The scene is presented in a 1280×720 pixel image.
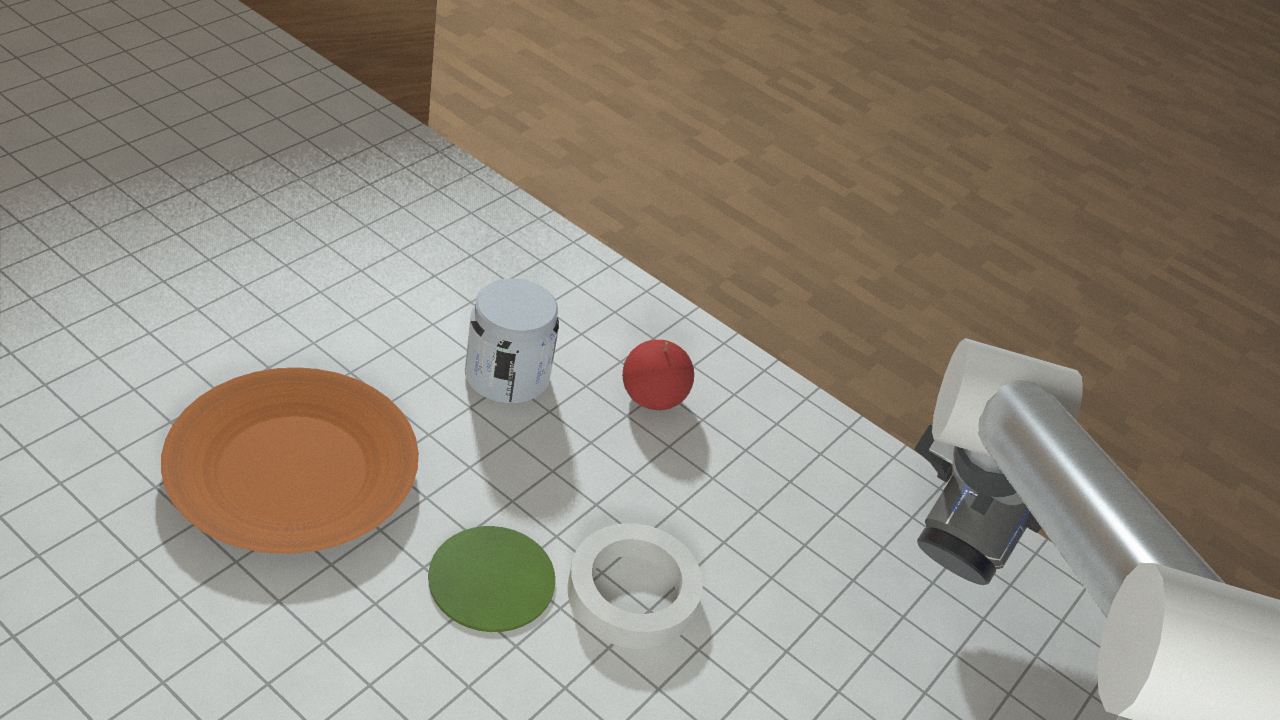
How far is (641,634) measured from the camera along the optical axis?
1017 mm

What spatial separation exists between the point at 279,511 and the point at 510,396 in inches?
9.40

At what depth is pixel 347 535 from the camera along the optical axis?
3.407 feet

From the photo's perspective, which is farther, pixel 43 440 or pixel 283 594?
pixel 43 440

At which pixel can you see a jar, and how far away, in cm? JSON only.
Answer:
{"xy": [511, 340], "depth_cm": 114.7}

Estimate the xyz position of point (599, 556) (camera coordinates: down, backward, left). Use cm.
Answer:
(16.5, -107.2, 3.4)

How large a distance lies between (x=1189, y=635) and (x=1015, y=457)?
22.4 centimetres

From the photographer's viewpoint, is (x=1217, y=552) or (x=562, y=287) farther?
(x=1217, y=552)

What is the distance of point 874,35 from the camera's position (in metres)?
3.427

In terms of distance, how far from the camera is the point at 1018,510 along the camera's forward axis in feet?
3.435

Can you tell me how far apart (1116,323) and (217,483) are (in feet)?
6.899

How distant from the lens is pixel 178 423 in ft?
3.580

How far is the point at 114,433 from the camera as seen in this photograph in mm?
1098

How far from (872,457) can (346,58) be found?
53.91 inches

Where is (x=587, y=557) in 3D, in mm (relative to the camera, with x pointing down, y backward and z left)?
(164, -1059, 44)

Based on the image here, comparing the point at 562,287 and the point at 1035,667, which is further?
the point at 562,287

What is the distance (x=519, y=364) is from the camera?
1.164 metres

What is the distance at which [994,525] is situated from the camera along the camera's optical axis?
3.411ft
